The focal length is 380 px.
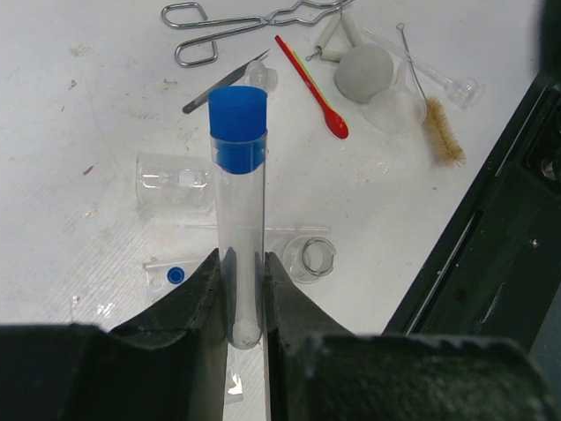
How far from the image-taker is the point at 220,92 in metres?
0.078

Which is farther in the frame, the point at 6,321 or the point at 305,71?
the point at 305,71

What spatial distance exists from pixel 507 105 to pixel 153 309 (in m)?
0.586

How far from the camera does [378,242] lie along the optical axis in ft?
1.445

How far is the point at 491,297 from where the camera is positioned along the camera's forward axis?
0.466 metres

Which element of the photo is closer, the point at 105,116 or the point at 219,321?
the point at 219,321

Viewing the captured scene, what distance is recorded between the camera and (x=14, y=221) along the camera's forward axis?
1.111 feet

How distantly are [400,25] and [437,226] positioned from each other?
10.52 inches

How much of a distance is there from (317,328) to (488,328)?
1.515ft

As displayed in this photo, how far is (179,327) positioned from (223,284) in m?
0.037

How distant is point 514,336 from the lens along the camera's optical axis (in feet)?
1.519

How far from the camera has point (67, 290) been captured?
1.118 ft

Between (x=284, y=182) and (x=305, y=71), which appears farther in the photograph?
(x=305, y=71)

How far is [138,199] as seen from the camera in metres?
0.374

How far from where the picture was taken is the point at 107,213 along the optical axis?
0.364 metres

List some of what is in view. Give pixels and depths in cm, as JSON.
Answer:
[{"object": "table", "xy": [20, 202], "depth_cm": 34.3}]

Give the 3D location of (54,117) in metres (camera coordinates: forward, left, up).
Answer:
(0.366, 0.225, 0.092)

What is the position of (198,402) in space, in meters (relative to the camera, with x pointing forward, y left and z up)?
(0.070, 0.015, -0.036)
